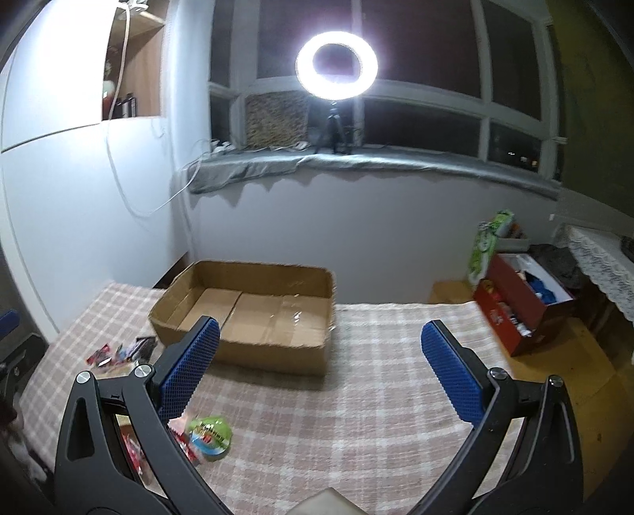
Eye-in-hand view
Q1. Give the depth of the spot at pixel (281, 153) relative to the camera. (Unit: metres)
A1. The distance from the camera to the spot at pixel (281, 153) is 0.845 m.

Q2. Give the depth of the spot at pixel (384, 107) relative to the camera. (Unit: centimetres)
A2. Relative to the camera, the spot at pixel (384, 107) sits at a depth of 122.0 cm.

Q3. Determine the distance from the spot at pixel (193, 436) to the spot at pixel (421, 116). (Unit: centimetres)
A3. Measured in 3D, the distance from the spot at pixel (193, 436) to the spot at pixel (421, 116) is 163.6 cm.

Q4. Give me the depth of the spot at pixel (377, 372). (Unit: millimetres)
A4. The camera sees the spot at pixel (377, 372) at a depth of 279 mm.

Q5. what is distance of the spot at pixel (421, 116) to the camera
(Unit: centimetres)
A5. From where the picture was taken, the spot at pixel (421, 116) is about 122.5 cm away.

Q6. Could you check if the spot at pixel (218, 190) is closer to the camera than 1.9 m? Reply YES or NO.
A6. YES.

